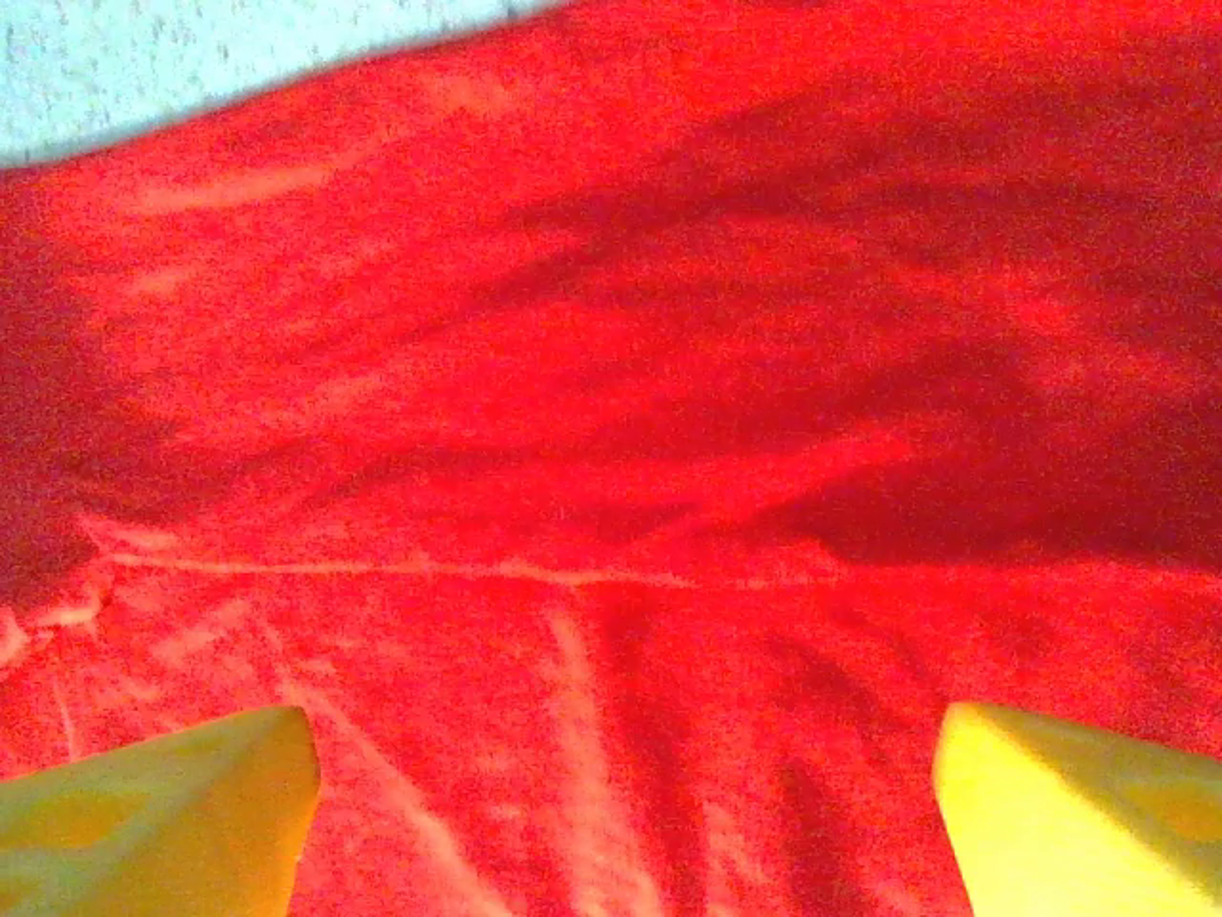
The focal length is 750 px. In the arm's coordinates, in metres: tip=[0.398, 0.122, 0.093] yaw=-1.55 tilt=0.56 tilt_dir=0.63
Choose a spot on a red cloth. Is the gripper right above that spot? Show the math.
Red cloth: pixel (617, 402)
Spot straight below the gripper: (741, 620)
Gap right in the image: about -0.027 m
Gap up in the image: about 0.049 m
Image right, in the arm's axes = (cos(yaw), sin(yaw)) = (cos(-1.55), sin(-1.55)) = (0.021, -1.000)
Image up, in the arm's axes = (-sin(yaw), cos(yaw)) = (1.000, 0.021)
Move = gap right * image right + gap up * image up = -0.027 * (0.021, -1.000) + 0.049 * (1.000, 0.021) = (0.048, 0.028) m
Goal = tip + move = (0.398, 0.122) + (0.048, 0.028) = (0.446, 0.150) m
Distance to move = sqrt(0.048^2 + 0.028^2) = 0.056 m
Lined up (within 0.02 m)? 0.056 >= 0.02, so no
